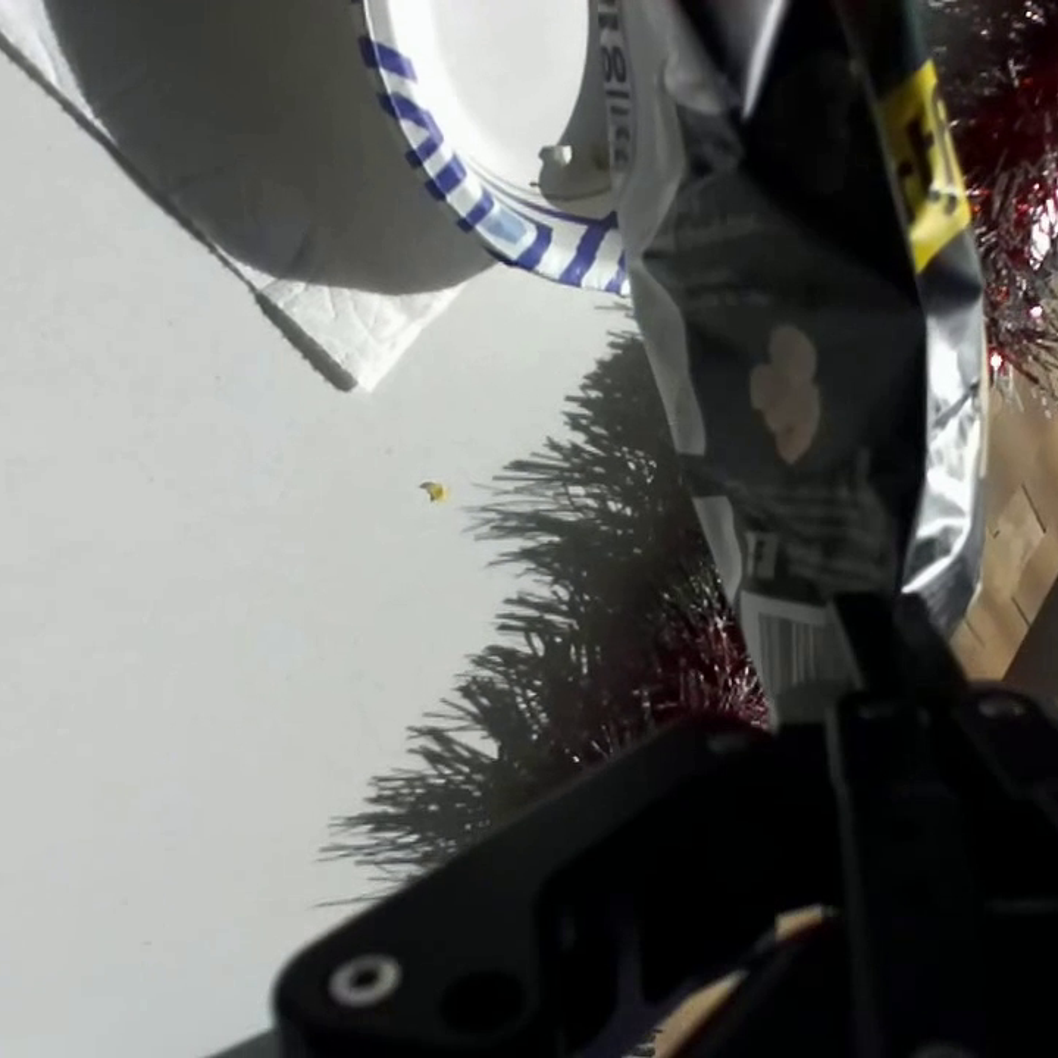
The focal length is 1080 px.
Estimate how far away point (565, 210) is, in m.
0.309
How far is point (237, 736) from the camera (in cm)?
30.8
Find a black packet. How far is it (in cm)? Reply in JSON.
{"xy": [781, 152], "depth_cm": 13.8}
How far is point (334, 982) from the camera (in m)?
0.085
